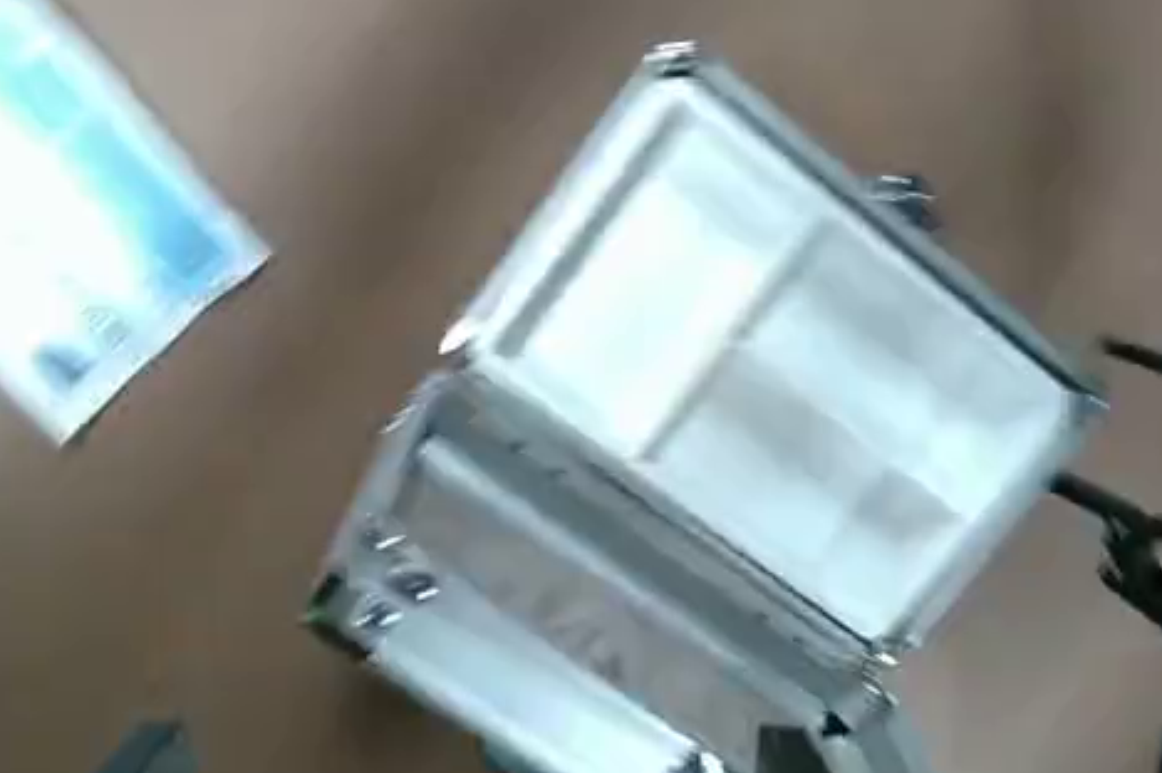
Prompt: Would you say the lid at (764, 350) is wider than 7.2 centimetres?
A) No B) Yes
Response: B

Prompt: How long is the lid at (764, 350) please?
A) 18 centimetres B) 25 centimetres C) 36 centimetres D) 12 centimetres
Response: B

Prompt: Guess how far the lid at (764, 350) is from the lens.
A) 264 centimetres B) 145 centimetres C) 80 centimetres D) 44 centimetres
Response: D

